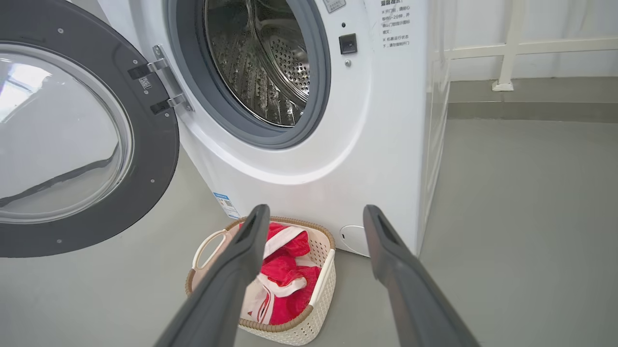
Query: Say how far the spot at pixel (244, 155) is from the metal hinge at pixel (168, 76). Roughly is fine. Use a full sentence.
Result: The real-world distance between the spot at pixel (244, 155) and the metal hinge at pixel (168, 76) is approximately 0.23 meters.
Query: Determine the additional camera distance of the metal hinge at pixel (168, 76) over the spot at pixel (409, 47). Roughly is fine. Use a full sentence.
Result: The depth of the metal hinge at pixel (168, 76) exceeds that of the spot at pixel (409, 47) by 0.24 meters.
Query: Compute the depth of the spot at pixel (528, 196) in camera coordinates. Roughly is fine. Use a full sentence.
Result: The distance from the camera to the spot at pixel (528, 196) is 0.59 meters.
